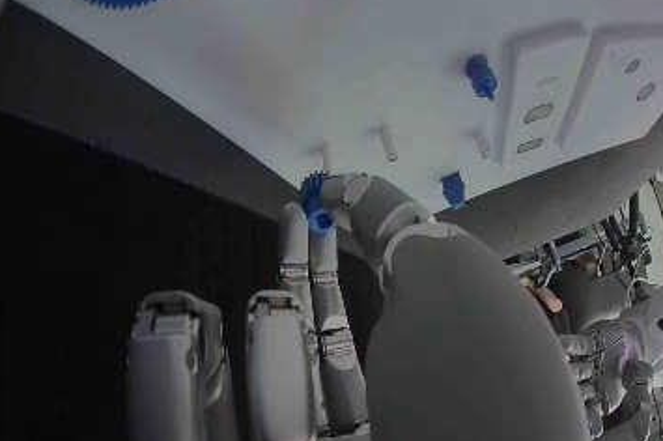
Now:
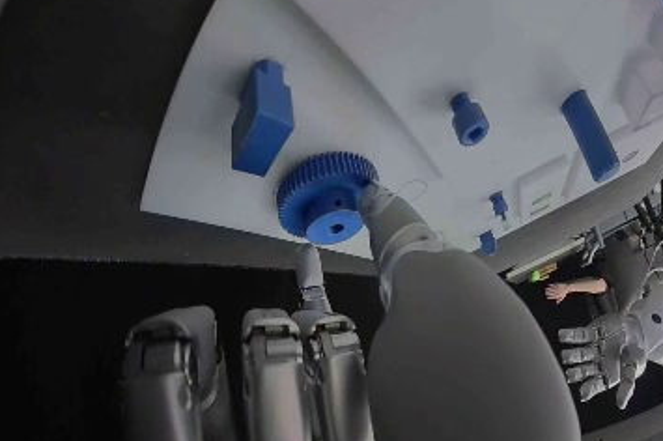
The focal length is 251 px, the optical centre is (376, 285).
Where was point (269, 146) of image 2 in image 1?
moved
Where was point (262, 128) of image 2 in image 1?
moved
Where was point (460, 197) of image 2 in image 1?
[415, 23]
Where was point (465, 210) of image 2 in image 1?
[424, 80]
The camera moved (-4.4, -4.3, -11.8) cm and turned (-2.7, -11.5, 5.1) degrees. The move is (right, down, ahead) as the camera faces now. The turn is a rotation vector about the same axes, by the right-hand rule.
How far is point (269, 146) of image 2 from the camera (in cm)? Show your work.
In image 1: it moved, so can't triangulate
Depth: about 6.8 cm
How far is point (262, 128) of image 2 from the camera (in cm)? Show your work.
In image 1: it moved, so can't triangulate
Depth: about 6.2 cm
